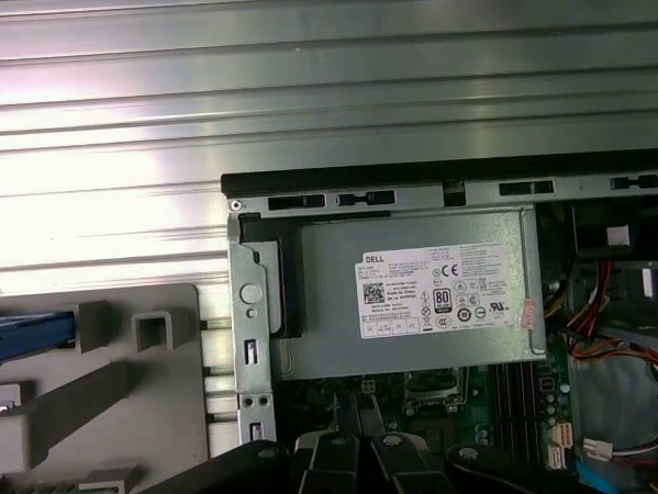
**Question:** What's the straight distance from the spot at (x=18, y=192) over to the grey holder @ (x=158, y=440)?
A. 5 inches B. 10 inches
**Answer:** B

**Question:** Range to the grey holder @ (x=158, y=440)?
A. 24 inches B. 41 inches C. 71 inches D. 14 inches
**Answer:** D

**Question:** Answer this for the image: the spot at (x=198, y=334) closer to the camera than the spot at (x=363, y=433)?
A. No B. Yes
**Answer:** A

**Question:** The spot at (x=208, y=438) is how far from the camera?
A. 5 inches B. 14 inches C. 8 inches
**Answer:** B

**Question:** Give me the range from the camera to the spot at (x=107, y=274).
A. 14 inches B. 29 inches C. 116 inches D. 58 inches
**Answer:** A

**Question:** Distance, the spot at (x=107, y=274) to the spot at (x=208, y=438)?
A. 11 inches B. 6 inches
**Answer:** B

